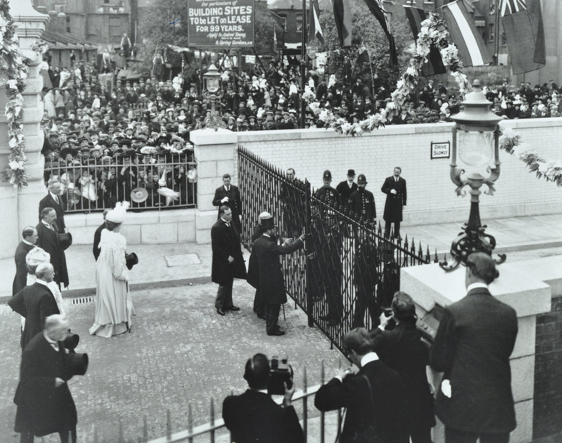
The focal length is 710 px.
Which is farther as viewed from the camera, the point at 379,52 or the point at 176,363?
the point at 379,52

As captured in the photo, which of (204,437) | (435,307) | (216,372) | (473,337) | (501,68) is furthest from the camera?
(501,68)

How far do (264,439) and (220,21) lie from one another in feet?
68.2

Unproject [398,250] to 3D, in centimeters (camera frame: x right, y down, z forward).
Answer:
(126, 31, 758)

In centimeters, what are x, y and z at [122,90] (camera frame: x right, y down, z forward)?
(-725, -600, 3236)

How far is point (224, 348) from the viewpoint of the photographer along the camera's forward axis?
951 cm

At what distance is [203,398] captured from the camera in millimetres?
7995

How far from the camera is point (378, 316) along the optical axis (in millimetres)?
8189

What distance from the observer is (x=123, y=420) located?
7.51 m

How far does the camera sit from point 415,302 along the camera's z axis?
574cm

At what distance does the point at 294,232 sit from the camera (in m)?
11.0

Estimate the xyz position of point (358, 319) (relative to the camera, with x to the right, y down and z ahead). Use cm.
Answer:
(96, 121, 874)

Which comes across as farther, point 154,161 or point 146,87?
point 146,87

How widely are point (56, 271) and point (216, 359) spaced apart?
3.16 metres

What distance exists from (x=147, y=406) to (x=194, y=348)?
1780 mm

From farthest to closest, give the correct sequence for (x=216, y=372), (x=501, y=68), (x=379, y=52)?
(x=501, y=68) > (x=379, y=52) > (x=216, y=372)

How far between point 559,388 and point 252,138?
408 inches

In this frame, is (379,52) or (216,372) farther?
(379,52)

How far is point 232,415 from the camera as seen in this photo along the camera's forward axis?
444cm

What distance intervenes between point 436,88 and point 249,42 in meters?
19.3

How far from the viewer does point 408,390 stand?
5.13m

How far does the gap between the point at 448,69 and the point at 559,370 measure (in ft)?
33.2

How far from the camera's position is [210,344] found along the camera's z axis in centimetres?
963
